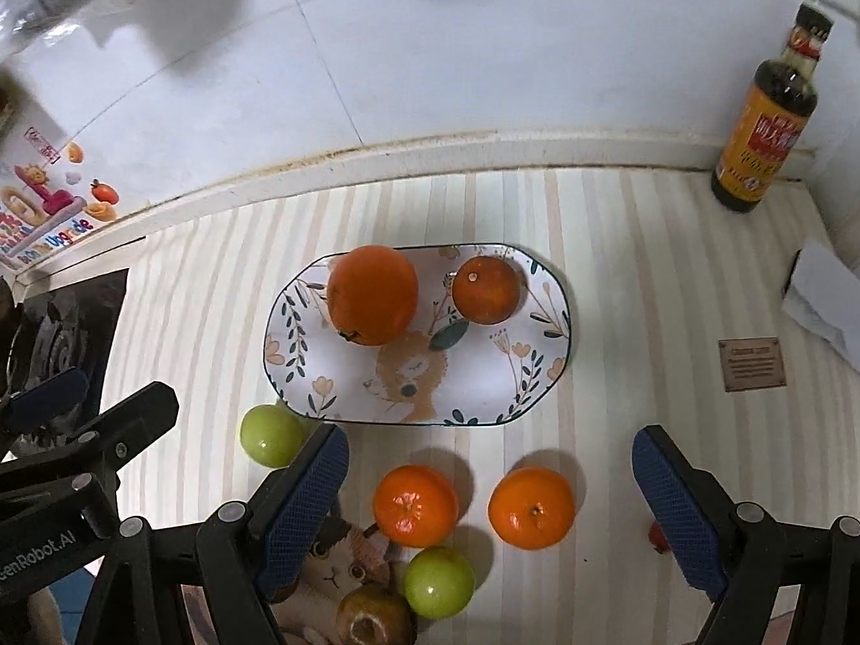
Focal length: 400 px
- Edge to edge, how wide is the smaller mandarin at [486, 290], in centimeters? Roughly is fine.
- around 6 centimeters
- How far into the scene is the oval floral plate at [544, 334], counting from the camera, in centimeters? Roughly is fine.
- around 33 centimeters
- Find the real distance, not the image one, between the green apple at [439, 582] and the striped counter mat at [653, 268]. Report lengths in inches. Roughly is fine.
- around 13 inches
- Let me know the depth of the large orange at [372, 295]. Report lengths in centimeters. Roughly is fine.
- around 29 centimeters
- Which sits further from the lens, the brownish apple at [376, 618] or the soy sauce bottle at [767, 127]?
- the soy sauce bottle
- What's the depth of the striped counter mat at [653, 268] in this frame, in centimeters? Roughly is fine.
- around 36 centimeters
